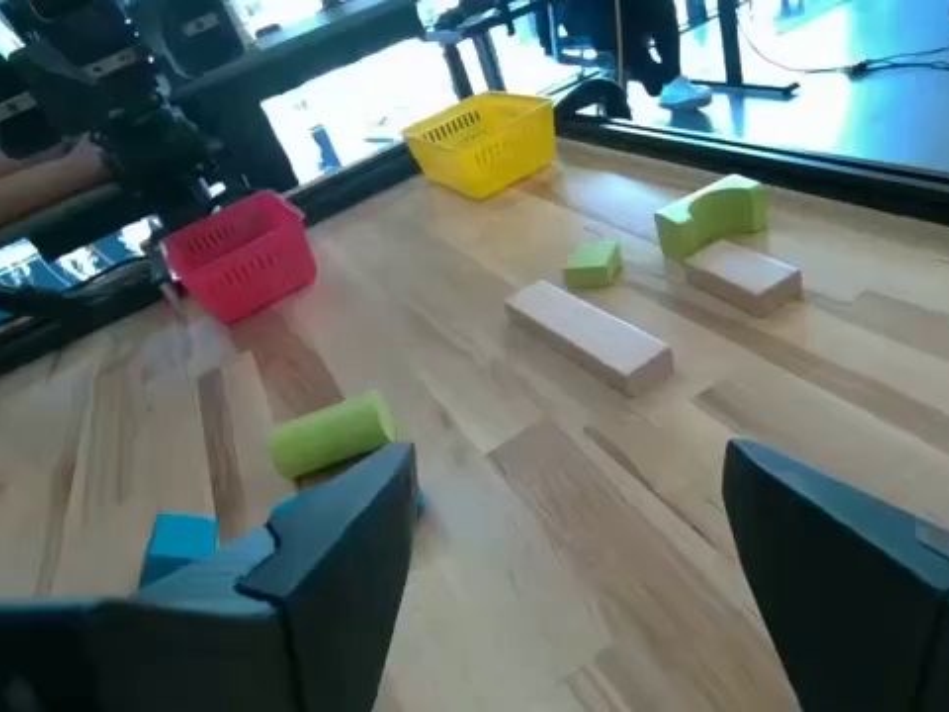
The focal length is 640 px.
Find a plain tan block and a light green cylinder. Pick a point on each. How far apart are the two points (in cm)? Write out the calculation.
Plain tan block: at (629, 358), depth ≈ 31.6 cm
Light green cylinder: at (343, 432), depth ≈ 33.2 cm
Gap across the image ≈ 15.0 cm
Depth gap = 33.2 − 31.6 = 1.6 cm
Straight-line distance = √(gap across the image² + depth gap²) = √(15.0² + 1.6²) = 15.1 cm
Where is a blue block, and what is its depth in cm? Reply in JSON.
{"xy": [184, 533], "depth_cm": 31.4}
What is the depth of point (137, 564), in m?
0.32
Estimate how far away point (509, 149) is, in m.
0.58
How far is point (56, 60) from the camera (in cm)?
44.8
